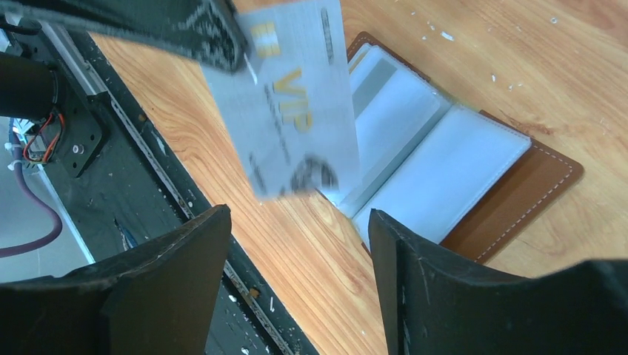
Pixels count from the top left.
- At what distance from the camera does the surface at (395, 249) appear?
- ~0.101 m
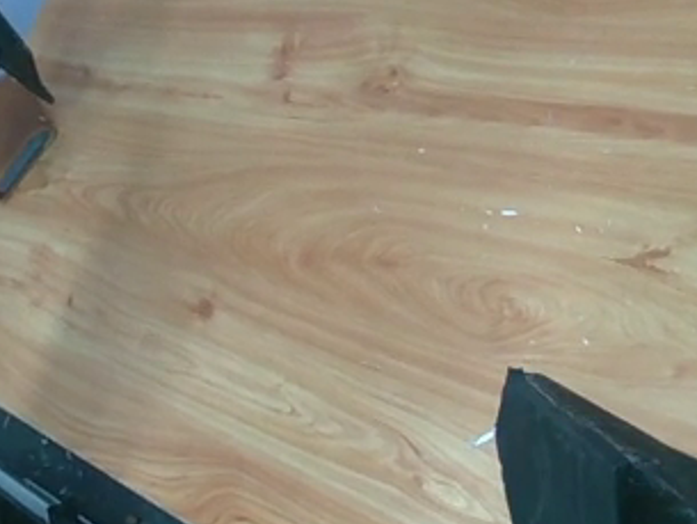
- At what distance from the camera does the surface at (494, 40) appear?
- ~0.536 m
